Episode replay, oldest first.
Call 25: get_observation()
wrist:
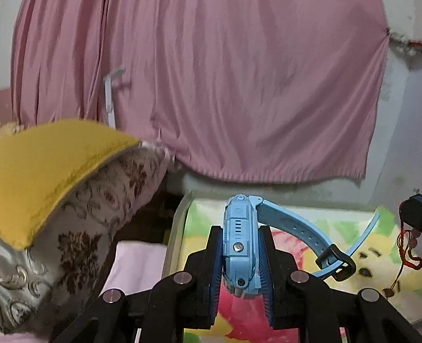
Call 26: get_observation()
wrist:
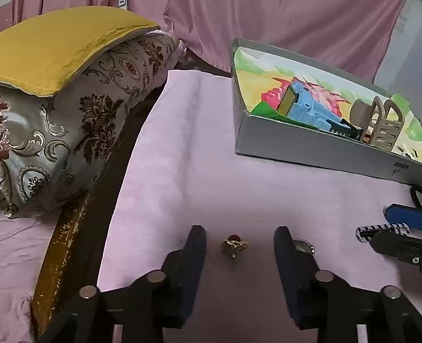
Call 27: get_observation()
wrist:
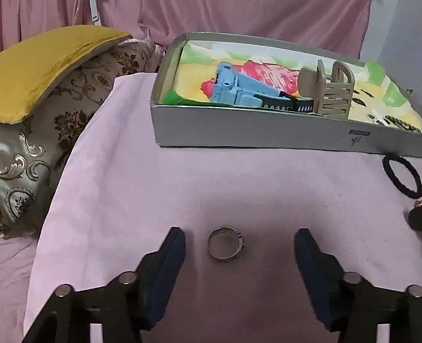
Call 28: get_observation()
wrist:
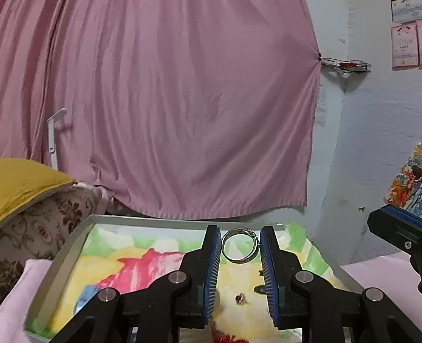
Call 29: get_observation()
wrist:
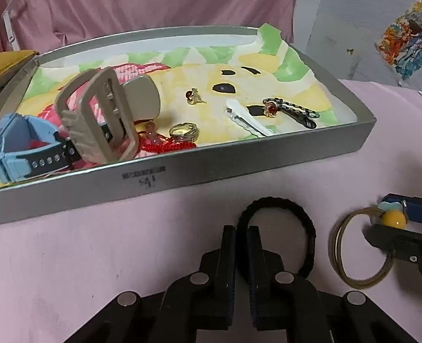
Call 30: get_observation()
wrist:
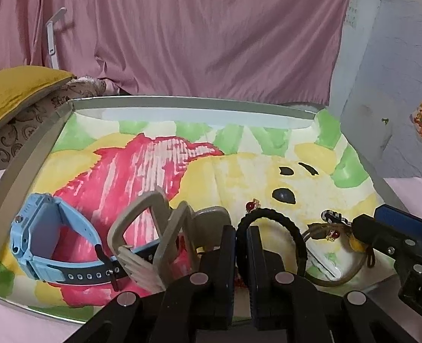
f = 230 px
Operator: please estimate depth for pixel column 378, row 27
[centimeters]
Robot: Around 88.6 cm.
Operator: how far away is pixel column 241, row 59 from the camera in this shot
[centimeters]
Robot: Around 108.9 cm.
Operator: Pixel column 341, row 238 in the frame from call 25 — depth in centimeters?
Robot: Around 31.2 cm.
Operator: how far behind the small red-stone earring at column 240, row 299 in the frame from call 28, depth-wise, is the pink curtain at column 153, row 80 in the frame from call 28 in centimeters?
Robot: Around 92.4 cm.
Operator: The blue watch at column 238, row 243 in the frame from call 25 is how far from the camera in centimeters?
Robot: Around 10.2 cm.
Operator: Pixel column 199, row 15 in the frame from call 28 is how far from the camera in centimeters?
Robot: Around 107.3 cm.
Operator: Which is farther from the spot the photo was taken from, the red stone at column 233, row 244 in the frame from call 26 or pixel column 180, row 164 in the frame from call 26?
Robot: Pixel column 180, row 164 in the frame from call 26.
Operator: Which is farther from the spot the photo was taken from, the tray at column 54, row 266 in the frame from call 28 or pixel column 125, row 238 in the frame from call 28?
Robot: Pixel column 125, row 238 in the frame from call 28.
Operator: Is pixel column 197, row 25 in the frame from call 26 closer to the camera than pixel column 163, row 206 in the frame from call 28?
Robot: Yes.
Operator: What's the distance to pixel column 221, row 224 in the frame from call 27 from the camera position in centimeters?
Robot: Around 13.4 cm.
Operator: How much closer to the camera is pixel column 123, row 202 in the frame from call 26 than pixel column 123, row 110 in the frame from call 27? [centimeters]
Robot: 7.4 cm.
